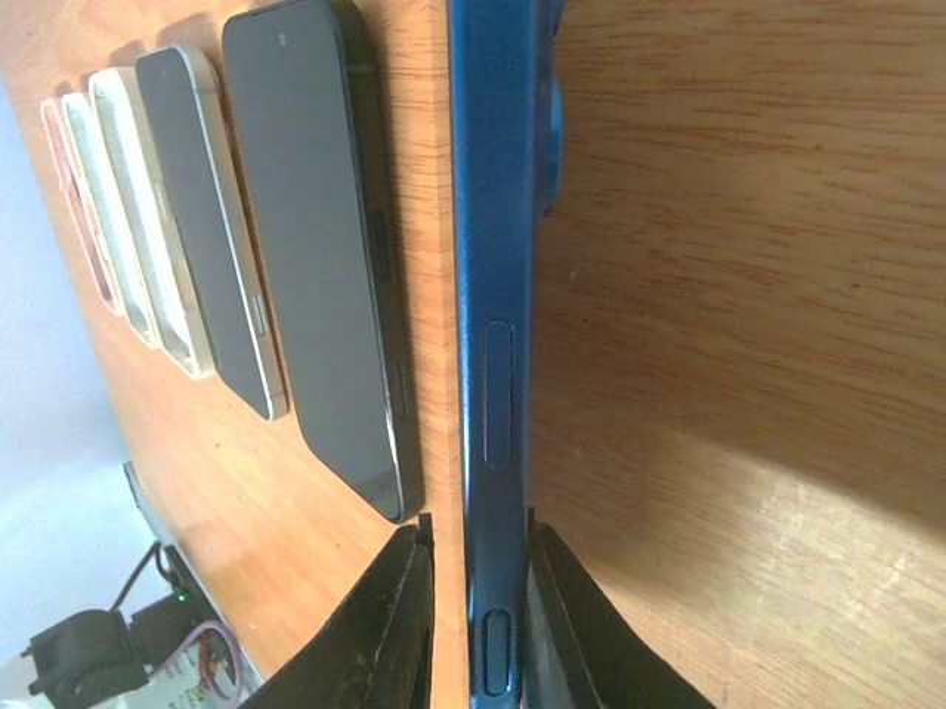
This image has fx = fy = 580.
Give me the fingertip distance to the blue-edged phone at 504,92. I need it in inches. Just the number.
2.8
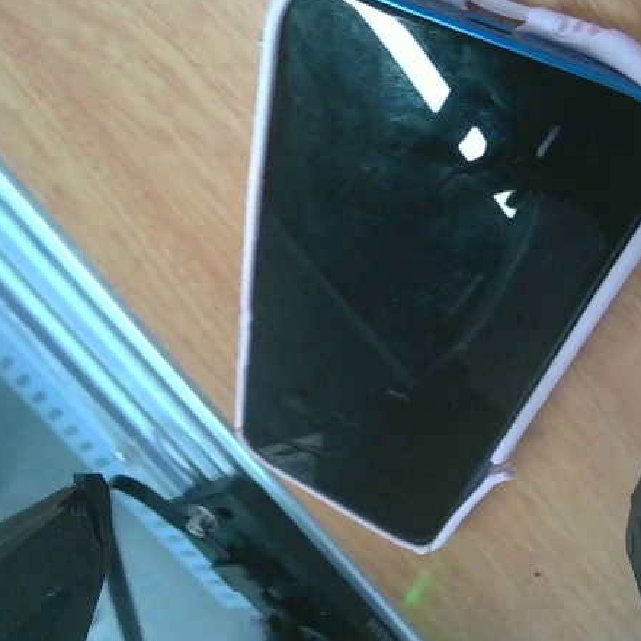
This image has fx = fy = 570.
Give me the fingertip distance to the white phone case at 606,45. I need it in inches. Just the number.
3.2
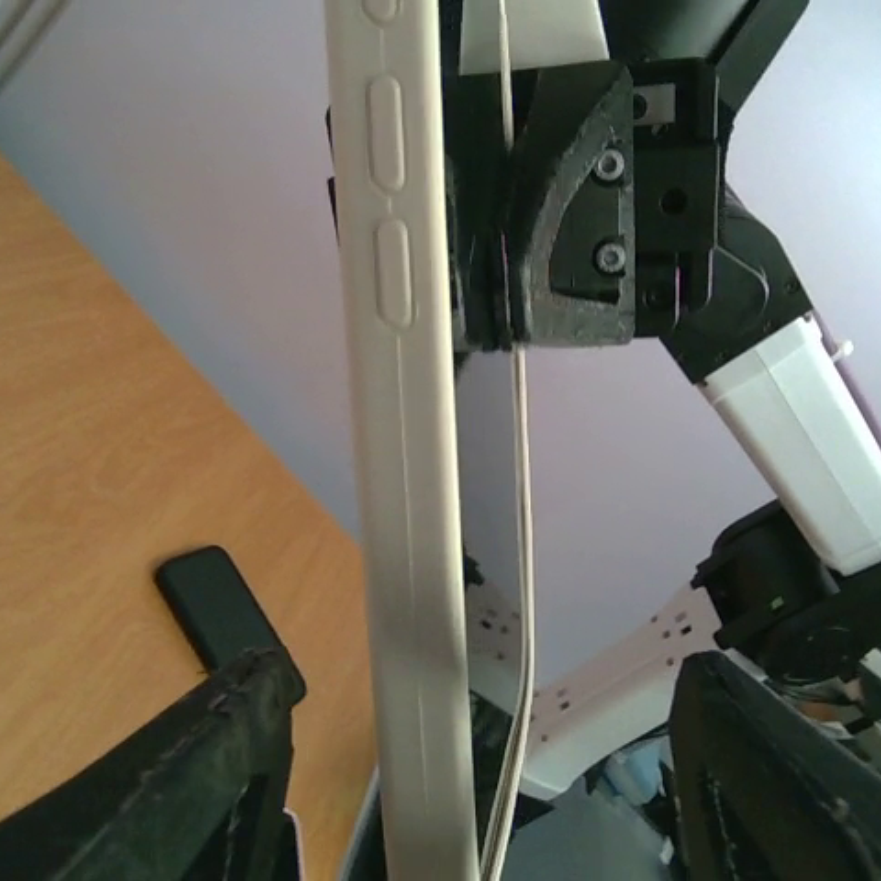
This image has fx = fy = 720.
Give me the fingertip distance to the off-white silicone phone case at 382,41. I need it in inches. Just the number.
3.1
